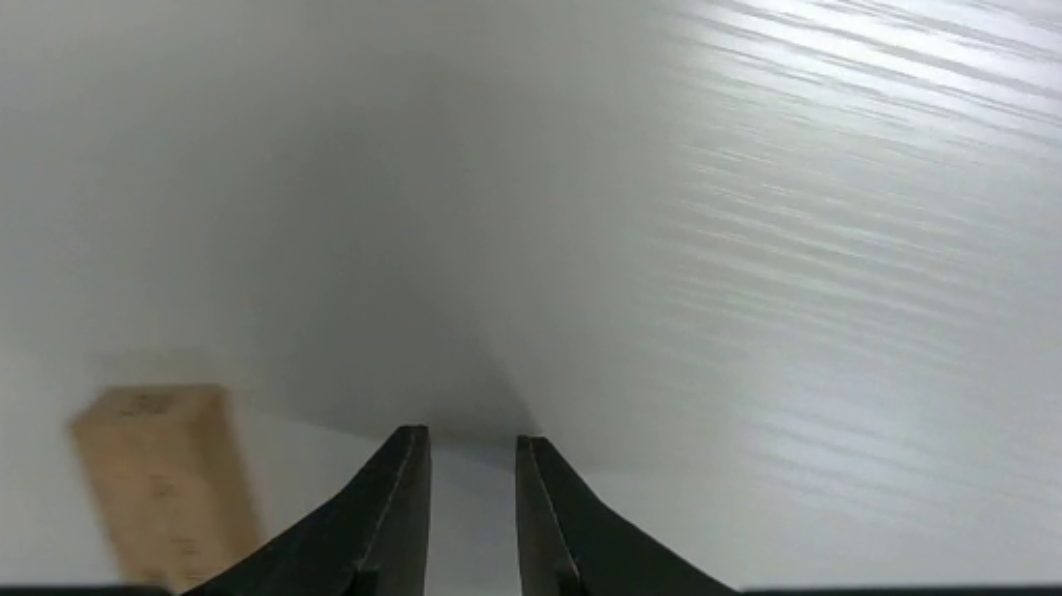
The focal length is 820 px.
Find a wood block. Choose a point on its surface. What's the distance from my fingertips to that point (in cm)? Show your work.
Where the fingertips would meet: at (465, 455), depth ≈ 14.9 cm
Wood block: at (160, 456), depth ≈ 14.5 cm
Forward = object depth - fingertip depth = 14.5 - 14.9 = -0.4 cm
Right of the fingertips ≈ -5.4 cm
Down from the fingertips ≈ 0.0 cm
Distance = sqrt(forward^2 + right^2 + down^2) = sqrt((-0.4)^2 + (-5.4)^2 + 0.0^2) = 5.4 cm
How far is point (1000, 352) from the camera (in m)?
0.13
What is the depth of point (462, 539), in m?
0.16
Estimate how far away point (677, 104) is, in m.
0.12
